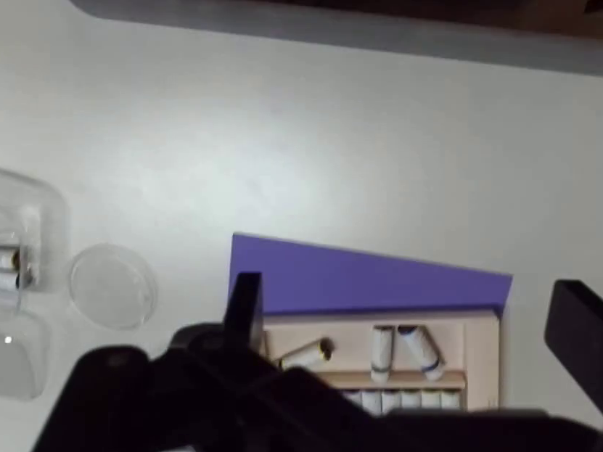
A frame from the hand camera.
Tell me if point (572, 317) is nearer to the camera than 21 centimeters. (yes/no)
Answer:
yes
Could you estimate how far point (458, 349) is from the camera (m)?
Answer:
~0.643 meters
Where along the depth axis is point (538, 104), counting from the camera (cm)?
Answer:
~55.2 centimeters
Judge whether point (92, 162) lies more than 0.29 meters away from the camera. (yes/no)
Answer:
yes
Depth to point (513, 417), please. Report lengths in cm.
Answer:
~9.5 centimeters
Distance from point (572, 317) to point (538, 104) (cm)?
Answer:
~46.7 centimeters
